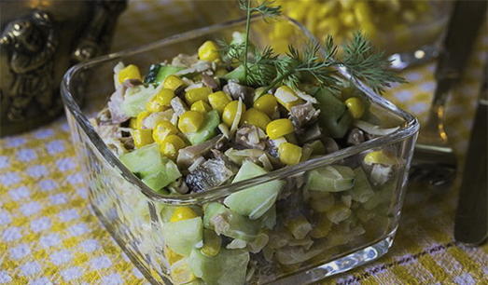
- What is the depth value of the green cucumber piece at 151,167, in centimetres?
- The camera is separated from the green cucumber piece at 151,167 by 41.7 centimetres.
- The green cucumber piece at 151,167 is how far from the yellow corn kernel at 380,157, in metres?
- The distance from the yellow corn kernel at 380,157 to the green cucumber piece at 151,167 is 0.086 metres.
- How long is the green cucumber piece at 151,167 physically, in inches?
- The physical length of the green cucumber piece at 151,167 comes to roughly 0.8 inches.
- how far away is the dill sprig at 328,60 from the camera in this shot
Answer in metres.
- The dill sprig at 328,60 sits 0.446 metres from the camera.
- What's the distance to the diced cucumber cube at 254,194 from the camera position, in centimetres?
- The diced cucumber cube at 254,194 lies at roughly 40.3 centimetres from the camera.
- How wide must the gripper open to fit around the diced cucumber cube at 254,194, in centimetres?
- The true width of the diced cucumber cube at 254,194 is 1.7 centimetres.
